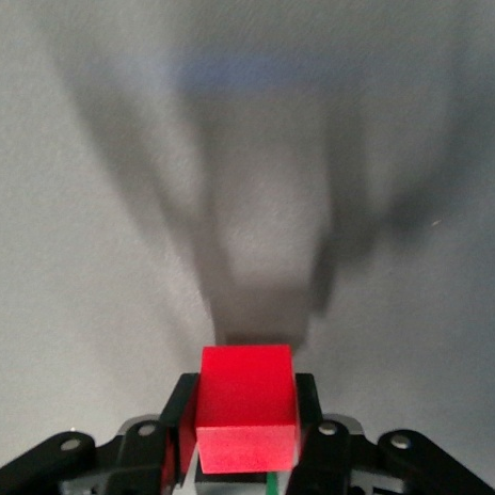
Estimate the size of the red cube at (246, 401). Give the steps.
Actual span ≈ 4.5 cm
Opposite edges: (245, 345), (248, 471)
Apparent span = sqrt((248 - 245)^2 + (471 - 345)^2) = 126 px
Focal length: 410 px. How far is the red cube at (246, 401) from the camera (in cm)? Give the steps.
Distance = focal length * actual span / apparent span = 410 * 4.5 / 126 = 14.6 cm
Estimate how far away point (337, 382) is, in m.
0.191
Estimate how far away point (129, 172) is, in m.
0.134
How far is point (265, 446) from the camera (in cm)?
14.1
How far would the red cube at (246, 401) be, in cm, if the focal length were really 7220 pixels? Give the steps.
Distance = focal length * actual span / apparent span = 7220 * 4.5 / 126 = 257.9 cm
